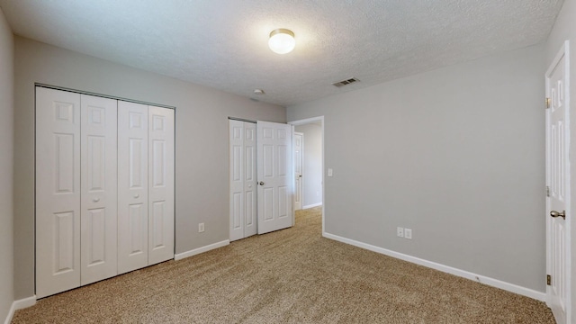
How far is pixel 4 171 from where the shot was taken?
71.2 inches

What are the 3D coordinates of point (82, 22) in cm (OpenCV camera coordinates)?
(-163, -111, 184)

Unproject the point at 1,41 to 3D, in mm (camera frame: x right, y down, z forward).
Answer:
(-2093, -877, 1694)

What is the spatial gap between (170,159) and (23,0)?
1.82 m

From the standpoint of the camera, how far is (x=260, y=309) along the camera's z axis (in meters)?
2.03

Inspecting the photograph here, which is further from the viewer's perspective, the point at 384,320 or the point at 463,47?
the point at 463,47

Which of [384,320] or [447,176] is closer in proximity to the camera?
[384,320]

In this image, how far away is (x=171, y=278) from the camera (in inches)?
101

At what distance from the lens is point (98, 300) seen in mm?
2170

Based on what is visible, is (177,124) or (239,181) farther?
(239,181)

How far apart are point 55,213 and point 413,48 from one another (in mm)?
3822

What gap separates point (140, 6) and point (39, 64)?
137 cm

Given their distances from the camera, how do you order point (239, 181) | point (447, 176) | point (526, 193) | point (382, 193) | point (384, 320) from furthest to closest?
point (239, 181), point (382, 193), point (447, 176), point (526, 193), point (384, 320)

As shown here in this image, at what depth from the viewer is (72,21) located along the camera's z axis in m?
1.84

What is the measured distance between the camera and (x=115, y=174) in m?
2.61

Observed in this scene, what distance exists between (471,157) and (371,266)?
65.6 inches

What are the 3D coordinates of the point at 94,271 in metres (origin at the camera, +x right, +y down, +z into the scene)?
(-2.05, 1.16, 2.47)

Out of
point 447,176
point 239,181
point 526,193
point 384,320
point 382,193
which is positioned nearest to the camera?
point 384,320

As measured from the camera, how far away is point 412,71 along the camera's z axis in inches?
110

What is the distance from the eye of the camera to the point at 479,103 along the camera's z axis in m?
2.46

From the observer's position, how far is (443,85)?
2.70m

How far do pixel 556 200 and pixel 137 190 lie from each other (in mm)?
4044

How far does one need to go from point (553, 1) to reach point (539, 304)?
245 cm
